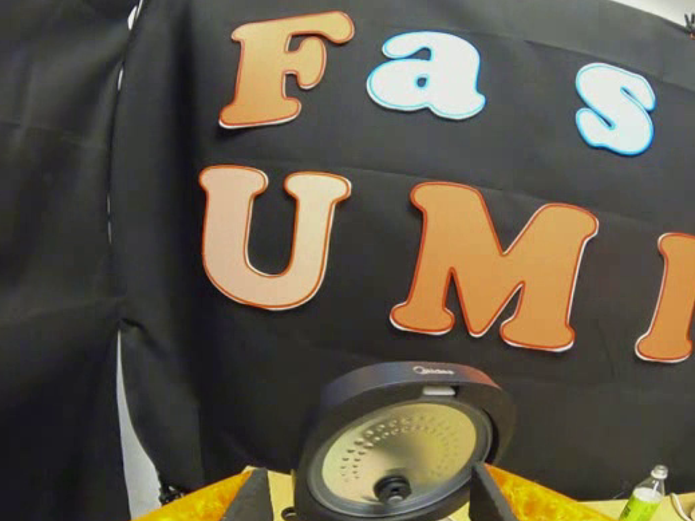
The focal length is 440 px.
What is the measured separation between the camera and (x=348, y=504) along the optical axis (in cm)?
39.8

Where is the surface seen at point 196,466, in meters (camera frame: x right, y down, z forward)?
(-0.432, 0.644, 1.014)

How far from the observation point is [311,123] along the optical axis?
82.4 centimetres

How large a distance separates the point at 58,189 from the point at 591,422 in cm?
123.4

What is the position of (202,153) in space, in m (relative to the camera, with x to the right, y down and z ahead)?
(-0.319, -0.272, 0.882)

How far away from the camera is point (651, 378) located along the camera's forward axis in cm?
71.2

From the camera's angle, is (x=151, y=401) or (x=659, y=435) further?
(x=151, y=401)

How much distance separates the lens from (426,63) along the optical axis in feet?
2.58

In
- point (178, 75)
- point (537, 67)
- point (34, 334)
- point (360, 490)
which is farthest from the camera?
point (178, 75)

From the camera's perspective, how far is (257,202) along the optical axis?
33.58 inches

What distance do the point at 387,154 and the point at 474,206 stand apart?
0.654 ft

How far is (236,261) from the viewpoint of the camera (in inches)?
34.49

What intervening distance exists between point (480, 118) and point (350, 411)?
2.220ft

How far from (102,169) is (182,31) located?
0.44 m

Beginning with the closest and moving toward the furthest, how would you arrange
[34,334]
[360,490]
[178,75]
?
[360,490] < [34,334] < [178,75]

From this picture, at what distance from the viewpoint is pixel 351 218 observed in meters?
0.81

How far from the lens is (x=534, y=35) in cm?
74.3

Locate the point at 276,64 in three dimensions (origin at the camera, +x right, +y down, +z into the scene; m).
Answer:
(-0.156, -0.484, 0.834)

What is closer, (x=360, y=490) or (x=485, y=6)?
(x=360, y=490)

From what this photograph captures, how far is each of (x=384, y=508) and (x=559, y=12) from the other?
1.11 metres

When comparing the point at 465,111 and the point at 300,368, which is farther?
the point at 300,368

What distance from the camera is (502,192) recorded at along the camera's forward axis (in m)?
0.76

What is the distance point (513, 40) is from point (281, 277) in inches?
29.71
